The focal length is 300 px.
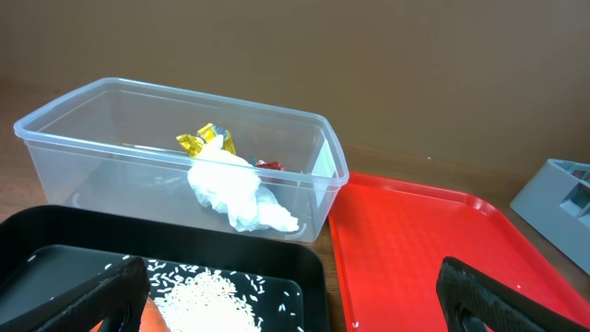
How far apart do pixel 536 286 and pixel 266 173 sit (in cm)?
37.0

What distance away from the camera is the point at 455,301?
86mm

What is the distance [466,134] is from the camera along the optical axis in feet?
2.08

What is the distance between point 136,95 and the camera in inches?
16.20

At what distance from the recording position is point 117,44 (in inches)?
21.08

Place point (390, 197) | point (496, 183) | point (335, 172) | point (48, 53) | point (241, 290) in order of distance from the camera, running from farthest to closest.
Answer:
1. point (496, 183)
2. point (48, 53)
3. point (390, 197)
4. point (335, 172)
5. point (241, 290)

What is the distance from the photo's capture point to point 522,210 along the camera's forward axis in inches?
20.51

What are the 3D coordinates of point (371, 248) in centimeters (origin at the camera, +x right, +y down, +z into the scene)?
(9.4, 10.0, 36.6)

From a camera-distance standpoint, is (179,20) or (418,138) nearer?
(179,20)

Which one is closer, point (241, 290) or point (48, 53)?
point (241, 290)

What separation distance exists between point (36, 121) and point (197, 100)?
185 mm

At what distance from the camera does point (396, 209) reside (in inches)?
17.71

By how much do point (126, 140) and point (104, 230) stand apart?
0.668 feet

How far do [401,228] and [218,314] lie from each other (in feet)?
0.89

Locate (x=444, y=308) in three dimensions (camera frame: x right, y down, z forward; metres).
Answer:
(0.046, 0.044, 0.092)

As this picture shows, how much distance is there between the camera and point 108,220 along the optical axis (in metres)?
0.27

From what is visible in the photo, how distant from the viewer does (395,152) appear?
25.27 inches

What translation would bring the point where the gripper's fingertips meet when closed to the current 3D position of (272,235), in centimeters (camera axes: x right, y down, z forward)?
(-2.5, 4.4, 24.4)

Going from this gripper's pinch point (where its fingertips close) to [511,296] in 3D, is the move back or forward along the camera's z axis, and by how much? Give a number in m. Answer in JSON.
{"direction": "back", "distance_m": 0.027}

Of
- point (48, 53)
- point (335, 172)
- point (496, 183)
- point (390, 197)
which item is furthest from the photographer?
point (496, 183)

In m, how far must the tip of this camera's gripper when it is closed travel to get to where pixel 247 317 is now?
0.19

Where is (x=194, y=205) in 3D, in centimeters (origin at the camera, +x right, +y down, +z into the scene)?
(-10.4, 3.9, 30.8)

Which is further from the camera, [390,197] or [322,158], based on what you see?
[390,197]

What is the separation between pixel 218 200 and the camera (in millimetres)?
307

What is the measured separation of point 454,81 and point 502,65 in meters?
0.09

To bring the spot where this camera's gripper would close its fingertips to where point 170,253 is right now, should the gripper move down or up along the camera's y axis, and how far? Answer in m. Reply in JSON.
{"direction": "down", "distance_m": 0.048}

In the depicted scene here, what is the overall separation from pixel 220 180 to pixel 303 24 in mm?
365
